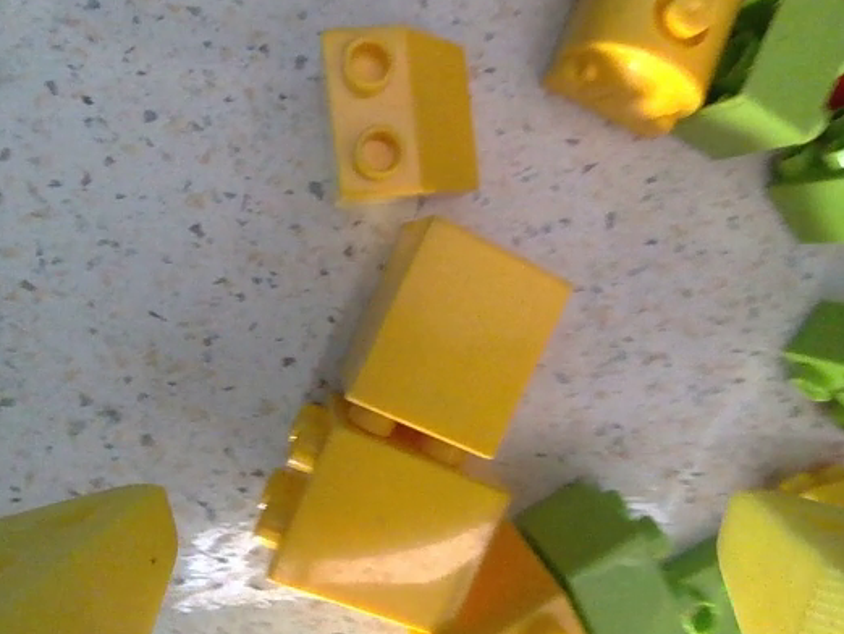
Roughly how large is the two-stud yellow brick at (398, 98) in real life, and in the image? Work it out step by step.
True size ≈ 3.1 cm
Edge pixels: (390, 27), (410, 196)
Size in the image = √((410 − 390)² + (196 − 27)²) = 170 px
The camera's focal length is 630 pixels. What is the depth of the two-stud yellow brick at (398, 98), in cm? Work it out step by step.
Depth = focal length × true size / size in the image = 630 × 3.1 / 170 = 11.5 cm
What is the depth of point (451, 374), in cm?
12.0
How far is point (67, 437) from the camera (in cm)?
13.7
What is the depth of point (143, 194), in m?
0.137
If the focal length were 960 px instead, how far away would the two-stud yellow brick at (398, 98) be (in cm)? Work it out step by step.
Depth = focal length × true size / size in the image = 960 × 3.1 / 170 = 17.5 cm
